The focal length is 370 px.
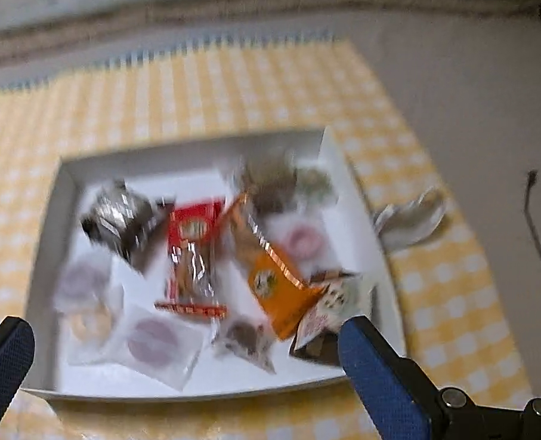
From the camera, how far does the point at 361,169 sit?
438mm

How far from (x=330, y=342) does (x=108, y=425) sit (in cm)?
20.5

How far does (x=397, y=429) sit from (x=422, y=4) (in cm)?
99.7

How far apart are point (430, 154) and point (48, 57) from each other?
770 mm

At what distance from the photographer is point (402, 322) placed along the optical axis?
0.33m

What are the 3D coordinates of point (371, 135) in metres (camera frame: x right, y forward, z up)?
(0.141, 0.475, 0.111)

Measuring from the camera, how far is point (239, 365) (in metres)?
0.30

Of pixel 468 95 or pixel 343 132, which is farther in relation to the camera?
pixel 468 95

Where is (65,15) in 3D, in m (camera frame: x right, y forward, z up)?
(-0.427, 0.622, 0.461)

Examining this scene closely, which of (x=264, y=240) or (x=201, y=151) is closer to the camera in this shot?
(x=264, y=240)

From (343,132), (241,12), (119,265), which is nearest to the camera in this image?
(119,265)

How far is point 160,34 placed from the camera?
0.68 m

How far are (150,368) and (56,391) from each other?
9.4 centimetres

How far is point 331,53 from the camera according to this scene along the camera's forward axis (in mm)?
590

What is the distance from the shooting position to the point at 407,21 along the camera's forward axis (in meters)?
0.73

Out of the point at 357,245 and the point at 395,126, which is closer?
the point at 357,245

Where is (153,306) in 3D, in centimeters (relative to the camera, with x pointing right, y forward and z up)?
(-10.8, 32.5, -8.2)

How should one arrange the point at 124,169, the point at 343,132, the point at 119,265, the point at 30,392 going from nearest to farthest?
the point at 30,392 → the point at 119,265 → the point at 124,169 → the point at 343,132

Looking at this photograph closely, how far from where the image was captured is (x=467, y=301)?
13.42 inches

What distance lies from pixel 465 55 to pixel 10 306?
2.987 ft

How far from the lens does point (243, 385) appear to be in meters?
0.29

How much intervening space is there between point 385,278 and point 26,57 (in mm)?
840

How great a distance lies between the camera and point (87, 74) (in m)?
0.54
